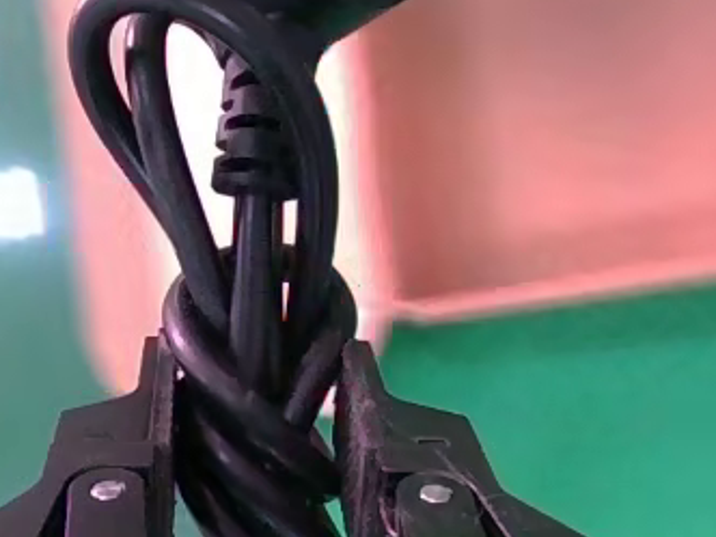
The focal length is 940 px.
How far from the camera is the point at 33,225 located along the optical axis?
688 mm

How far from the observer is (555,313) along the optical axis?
1.489 feet

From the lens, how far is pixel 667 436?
0.434 metres

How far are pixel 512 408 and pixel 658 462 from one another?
0.223 ft

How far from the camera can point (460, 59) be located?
46.2 centimetres

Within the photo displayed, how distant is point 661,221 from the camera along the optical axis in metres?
0.423

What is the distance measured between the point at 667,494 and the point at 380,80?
9.17 inches

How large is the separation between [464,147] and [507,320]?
8.4 centimetres

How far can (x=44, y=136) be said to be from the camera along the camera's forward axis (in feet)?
2.232

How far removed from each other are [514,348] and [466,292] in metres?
0.036

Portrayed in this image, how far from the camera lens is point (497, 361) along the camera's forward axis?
466mm

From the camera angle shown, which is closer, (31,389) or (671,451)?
(671,451)

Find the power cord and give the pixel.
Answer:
(259, 445)

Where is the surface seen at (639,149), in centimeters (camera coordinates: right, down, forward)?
(11.6, -4.9, 42.8)

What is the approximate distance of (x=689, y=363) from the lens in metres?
0.430

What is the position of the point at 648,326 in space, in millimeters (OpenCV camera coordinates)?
(125, 27, 438)
